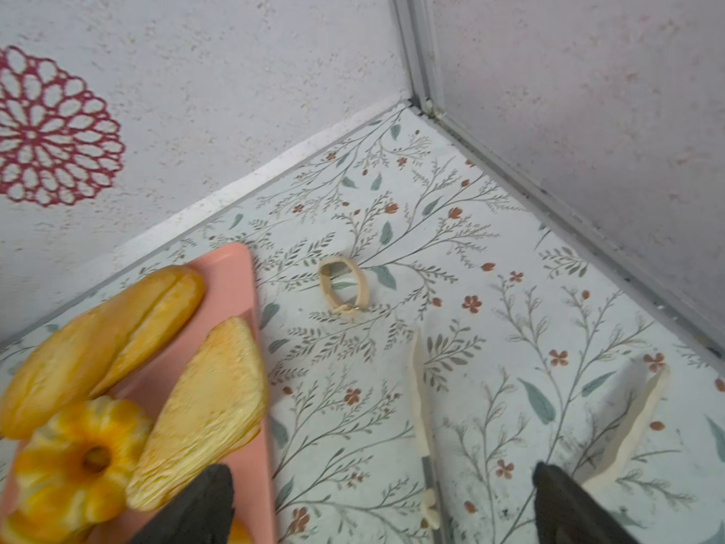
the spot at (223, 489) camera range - 9 cm
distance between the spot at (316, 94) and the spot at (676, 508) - 54 cm
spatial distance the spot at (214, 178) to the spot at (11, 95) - 21 cm
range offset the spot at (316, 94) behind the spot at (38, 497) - 26 cm
